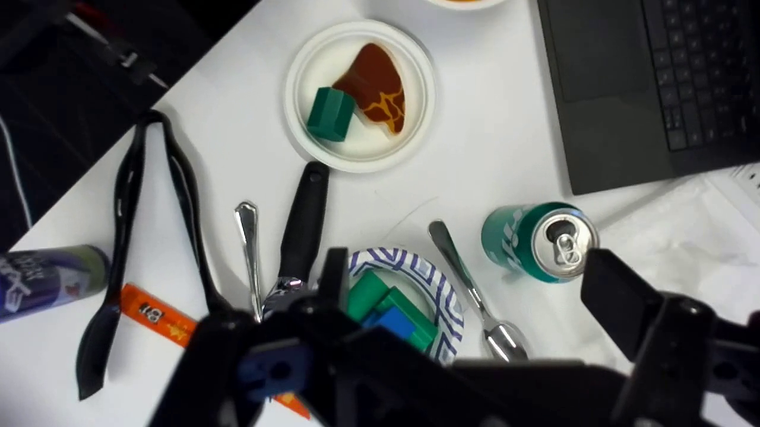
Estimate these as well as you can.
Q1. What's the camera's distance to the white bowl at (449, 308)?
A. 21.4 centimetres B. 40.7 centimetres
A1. B.

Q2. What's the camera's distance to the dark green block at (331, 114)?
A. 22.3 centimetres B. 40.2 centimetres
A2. B.

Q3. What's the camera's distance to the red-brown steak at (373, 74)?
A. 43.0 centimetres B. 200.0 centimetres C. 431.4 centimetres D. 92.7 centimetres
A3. A.

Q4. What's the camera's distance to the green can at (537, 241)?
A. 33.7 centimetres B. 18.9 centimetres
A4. A.

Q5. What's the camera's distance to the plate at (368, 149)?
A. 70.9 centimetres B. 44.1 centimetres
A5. B.

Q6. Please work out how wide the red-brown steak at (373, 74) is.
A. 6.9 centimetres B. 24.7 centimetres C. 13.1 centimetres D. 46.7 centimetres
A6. A.

